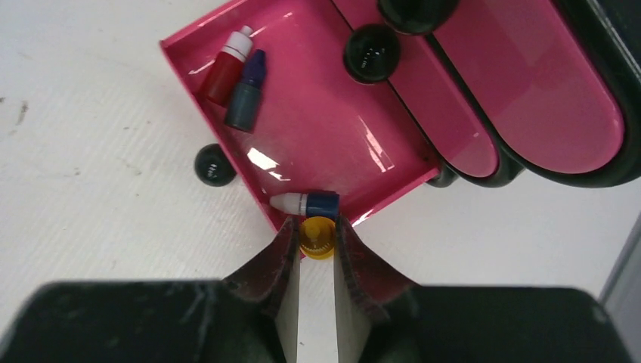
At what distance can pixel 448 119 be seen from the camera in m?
0.172

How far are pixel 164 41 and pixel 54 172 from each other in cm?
12.8

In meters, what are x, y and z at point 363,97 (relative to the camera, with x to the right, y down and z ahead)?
(0.033, -0.067, 0.253)

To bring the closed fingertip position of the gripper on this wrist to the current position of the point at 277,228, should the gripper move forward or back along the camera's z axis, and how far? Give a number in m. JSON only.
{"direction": "forward", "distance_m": 0.073}

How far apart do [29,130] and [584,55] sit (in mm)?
322

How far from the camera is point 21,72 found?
0.235 m

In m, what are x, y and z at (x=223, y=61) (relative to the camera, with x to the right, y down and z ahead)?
(-0.069, -0.086, 0.228)

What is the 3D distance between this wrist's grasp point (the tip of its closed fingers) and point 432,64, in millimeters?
92

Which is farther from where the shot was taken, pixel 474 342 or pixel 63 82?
pixel 63 82

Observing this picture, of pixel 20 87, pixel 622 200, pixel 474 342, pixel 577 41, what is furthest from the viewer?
pixel 622 200

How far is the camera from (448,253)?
27.4cm

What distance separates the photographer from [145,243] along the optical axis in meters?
0.244

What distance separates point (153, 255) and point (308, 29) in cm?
20.8

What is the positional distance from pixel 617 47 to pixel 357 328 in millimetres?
102

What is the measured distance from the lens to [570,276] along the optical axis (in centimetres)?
28.8

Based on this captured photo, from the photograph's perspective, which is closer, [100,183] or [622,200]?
[100,183]

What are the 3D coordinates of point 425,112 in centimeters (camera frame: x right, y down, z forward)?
(6.0, -4.2, 18.8)

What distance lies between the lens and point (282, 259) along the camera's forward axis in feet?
0.301

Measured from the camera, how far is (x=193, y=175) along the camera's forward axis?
249mm

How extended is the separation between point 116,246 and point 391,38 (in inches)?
9.30

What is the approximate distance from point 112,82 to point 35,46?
0.058 meters

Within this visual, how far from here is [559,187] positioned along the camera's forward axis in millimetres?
289

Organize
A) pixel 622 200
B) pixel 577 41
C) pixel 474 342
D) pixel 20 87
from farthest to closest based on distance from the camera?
pixel 622 200 → pixel 20 87 → pixel 577 41 → pixel 474 342

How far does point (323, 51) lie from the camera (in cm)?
25.1

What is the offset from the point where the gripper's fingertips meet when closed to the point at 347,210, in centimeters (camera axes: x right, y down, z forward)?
(2.1, 0.2, 10.1)

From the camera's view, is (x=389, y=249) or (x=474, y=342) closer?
(x=474, y=342)

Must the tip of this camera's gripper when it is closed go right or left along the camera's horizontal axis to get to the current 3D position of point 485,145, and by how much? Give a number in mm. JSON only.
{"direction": "right", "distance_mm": 82}
